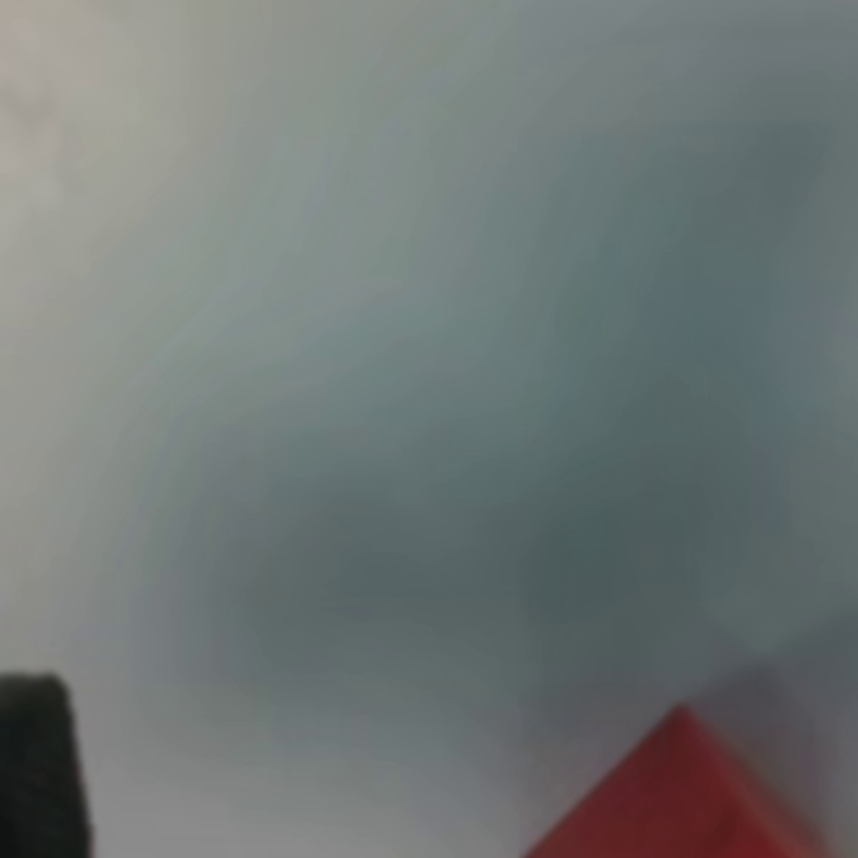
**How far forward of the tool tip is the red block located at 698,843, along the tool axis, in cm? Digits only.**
6.0

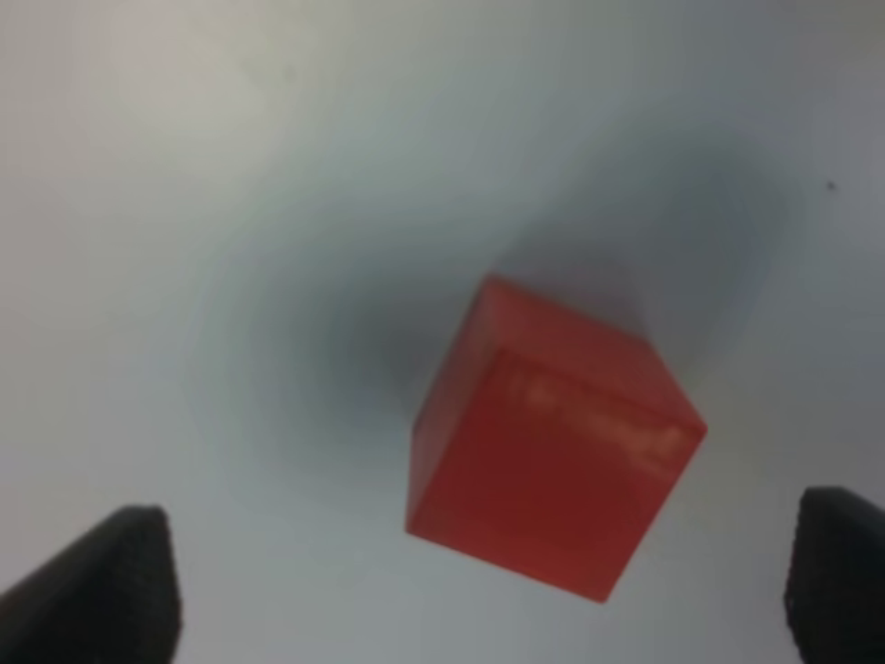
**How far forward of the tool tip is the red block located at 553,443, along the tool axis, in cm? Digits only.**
2.3

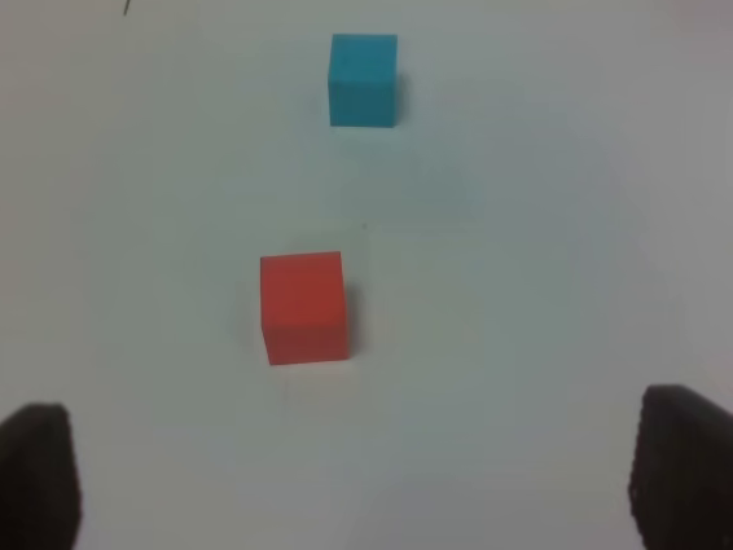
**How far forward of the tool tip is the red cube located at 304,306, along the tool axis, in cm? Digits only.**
22.7

